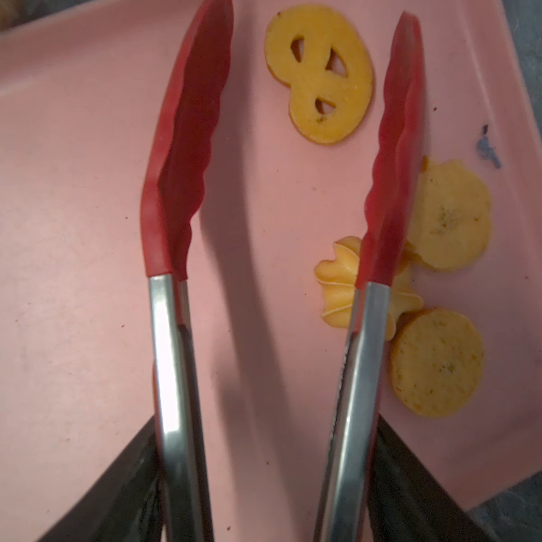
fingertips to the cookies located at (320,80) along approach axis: 2.8 in
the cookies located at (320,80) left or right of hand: right
